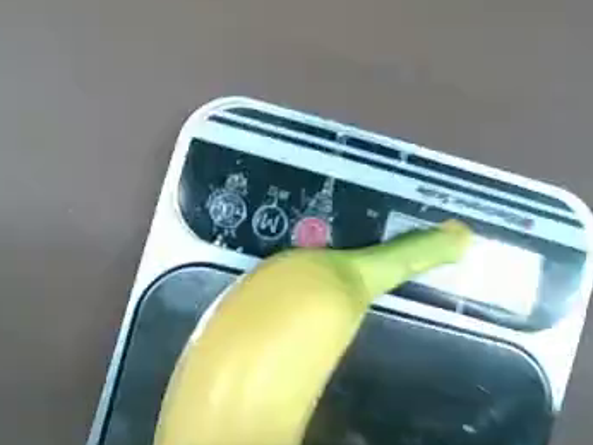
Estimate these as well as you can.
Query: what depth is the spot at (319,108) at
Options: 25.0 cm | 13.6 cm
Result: 25.0 cm
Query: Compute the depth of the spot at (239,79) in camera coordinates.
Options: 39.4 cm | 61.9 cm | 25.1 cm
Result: 25.1 cm
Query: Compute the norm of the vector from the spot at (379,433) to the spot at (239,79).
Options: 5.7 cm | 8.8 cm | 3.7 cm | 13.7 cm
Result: 13.7 cm
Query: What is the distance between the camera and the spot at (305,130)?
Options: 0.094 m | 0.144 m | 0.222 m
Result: 0.222 m
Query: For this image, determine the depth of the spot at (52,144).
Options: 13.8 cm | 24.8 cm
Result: 24.8 cm
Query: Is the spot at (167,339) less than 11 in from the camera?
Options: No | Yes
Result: Yes
